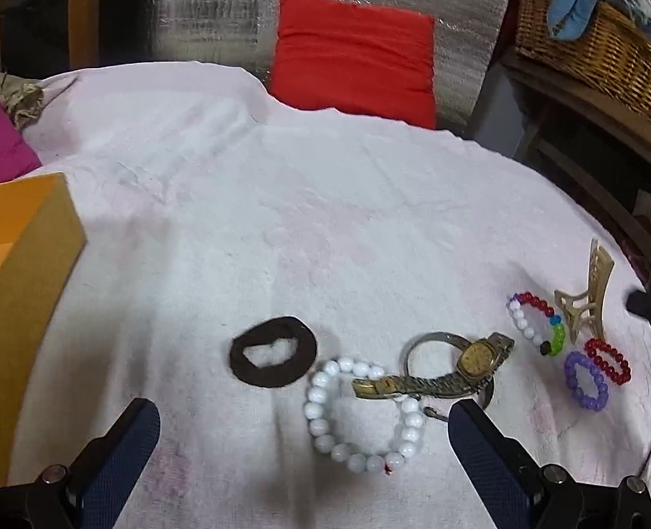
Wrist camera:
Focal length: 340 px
Tell me if pixel (219, 304) is nearer to the camera than 0.14 m. True or false? -> False
Compute the depth of pixel (359, 89) in camera coordinates. -> About 0.696 m
Find the real distance, not the image one, between pixel (527, 352) and pixel (203, 153). -> About 0.390 m
Roughly how far is pixel (457, 202) from pixel (179, 486) in the actual scene? -> About 0.380 m
Pixel (457, 202) — depth? -> About 0.375 m
